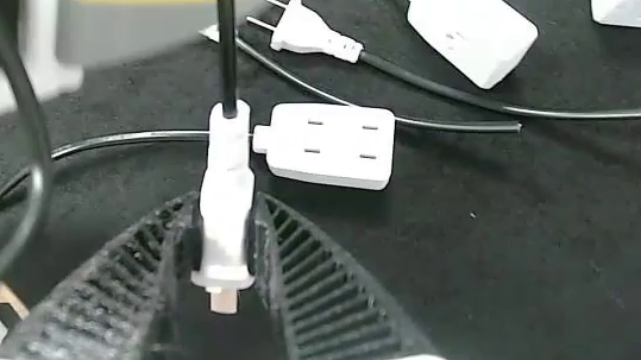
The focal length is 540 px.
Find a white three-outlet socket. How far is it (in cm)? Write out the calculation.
Location: (328, 145)
Endpoints: (319, 184), (327, 103)
Span in pixels = √((327 - 319)² + (184 - 103)²) = 81 px
True span ≈ 3.2 cm
Distance from the camera = focal length · true span / span in pixels = 540 · 3.2 / 81 = 21.3 cm
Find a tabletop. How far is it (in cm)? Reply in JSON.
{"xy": [545, 265], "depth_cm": 20.9}
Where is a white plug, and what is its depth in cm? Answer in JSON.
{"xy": [226, 176], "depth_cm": 12.7}
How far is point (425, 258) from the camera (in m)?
0.214
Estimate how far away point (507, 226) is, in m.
0.214
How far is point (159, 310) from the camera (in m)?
0.091
